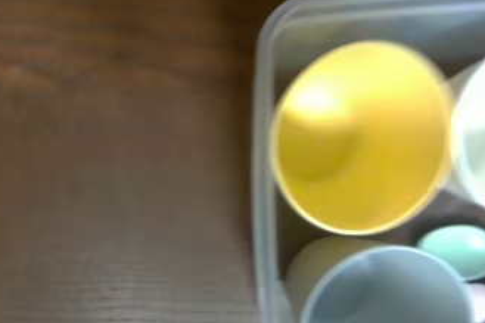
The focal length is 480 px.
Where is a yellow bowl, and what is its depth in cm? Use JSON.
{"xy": [360, 136], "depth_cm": 26.0}
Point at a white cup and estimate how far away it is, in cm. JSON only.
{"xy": [379, 297], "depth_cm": 27.4}
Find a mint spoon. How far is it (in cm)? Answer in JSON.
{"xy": [465, 245], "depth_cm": 29.3}
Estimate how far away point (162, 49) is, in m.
0.27
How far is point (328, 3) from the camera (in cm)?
18.0
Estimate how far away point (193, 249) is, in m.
0.29
